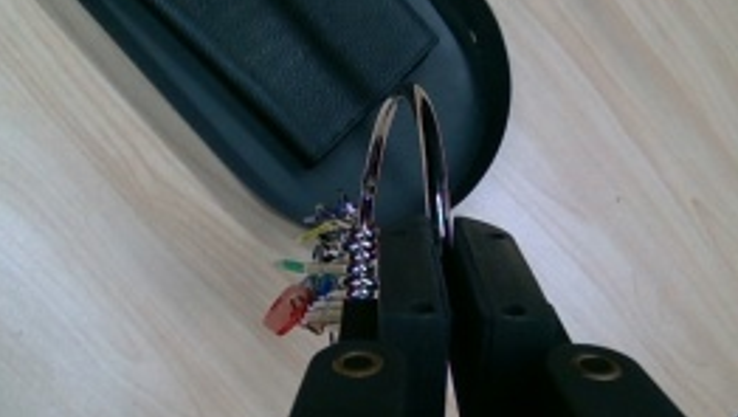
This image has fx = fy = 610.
Q1. Tell me the distance from the viewpoint to the surface at <330, 52>.
A1. 0.308 meters

Q2. The surface at <195, 63> and the surface at <688, 226>: which of them is farther from the lens?
A2. the surface at <688, 226>

Q3. distance from camera to the surface at <435, 398>?
A3. 0.078 meters

Q4. how much deeper in the frame is the surface at <694, 18> than the surface at <88, 159>
A4. 0.077 meters

Q5. please estimate depth for the surface at <26, 116>
A5. 0.298 meters

